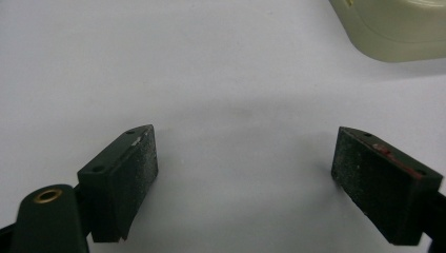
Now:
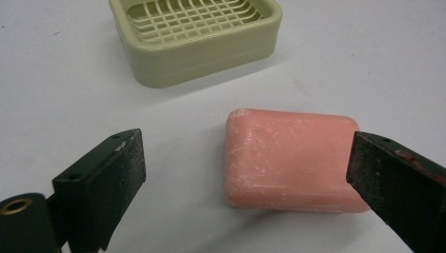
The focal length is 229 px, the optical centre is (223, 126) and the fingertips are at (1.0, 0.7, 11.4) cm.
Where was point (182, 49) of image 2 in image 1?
out of view
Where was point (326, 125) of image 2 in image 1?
out of view
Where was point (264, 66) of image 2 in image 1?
out of view
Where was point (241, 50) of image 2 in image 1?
out of view
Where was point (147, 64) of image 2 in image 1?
[405, 27]
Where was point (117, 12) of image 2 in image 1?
out of view
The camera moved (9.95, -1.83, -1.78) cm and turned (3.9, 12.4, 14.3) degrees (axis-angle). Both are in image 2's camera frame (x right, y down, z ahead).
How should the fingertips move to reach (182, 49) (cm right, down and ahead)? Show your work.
Match in image 1: out of view, so can't triangulate
Estimated depth: about 15.0 cm
Right of the camera = (x - centre x) * depth / focal length = (182 - 223) * 15.0 / 229 = -2.7 cm
Down from the camera = (y - centre y) * depth / focal length = (49 - 126) * 15.0 / 229 = -5.0 cm
From the fingertips = (right, down, depth) - fingertips = (-2.7, -5.0, 15.0) - (1.0, 0.7, 11.4) = (-3.7, -5.7, 3.6) cm
Would closing now pinch that exact spot? no
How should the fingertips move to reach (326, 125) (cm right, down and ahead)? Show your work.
Match in image 1: out of view, so can't triangulate
Estimated depth: about 12.5 cm
Right of the camera = (x - centre x) * depth / focal length = (326 - 223) * 12.5 / 229 = 5.6 cm
Down from the camera = (y - centre y) * depth / focal length = (125 - 126) * 12.5 / 229 = -0.1 cm
From the fingertips = (right, down, depth) - fingertips = (5.6, -0.1, 12.5) - (1.0, 0.7, 11.4) = (4.6, -0.8, 1.1) cm
Would closing now pinch that exact spot? maybe
